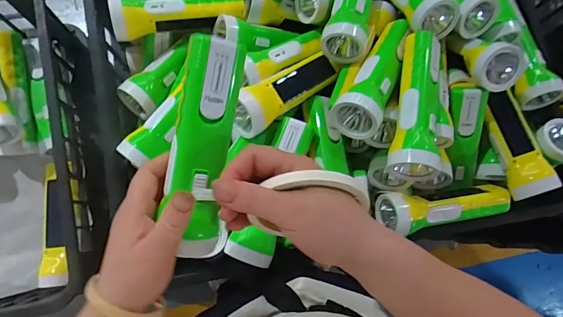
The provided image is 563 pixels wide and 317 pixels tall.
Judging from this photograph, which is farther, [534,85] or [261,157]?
[534,85]

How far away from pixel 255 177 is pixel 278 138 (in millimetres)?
179

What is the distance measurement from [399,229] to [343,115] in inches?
5.97

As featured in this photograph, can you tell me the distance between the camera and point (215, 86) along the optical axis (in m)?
0.30

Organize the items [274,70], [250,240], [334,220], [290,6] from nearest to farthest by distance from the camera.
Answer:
[334,220] → [250,240] → [274,70] → [290,6]

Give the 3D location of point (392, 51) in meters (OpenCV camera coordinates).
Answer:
(0.131, -0.126, 0.477)

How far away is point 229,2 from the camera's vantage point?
539 mm

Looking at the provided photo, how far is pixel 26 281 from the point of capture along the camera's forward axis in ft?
1.86

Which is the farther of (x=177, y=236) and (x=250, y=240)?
(x=250, y=240)

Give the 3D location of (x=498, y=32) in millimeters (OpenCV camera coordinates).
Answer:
(274, -160, 513)

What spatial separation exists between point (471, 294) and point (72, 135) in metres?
0.52

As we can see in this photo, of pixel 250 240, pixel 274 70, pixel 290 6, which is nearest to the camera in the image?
pixel 250 240

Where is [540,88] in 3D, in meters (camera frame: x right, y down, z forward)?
(0.340, -0.092, 0.531)

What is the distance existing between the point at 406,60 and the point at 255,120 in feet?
0.62

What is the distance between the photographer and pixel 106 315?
302 mm

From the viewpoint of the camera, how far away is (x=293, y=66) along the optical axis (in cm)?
49.6

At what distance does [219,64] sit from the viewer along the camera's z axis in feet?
0.99

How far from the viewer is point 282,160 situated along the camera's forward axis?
29.5 cm

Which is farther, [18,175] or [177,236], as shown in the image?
[18,175]

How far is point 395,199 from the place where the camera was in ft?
1.58

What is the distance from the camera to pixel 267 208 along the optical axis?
0.28 m

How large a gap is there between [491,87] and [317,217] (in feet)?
1.09

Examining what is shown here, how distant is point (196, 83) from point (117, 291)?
0.16 meters
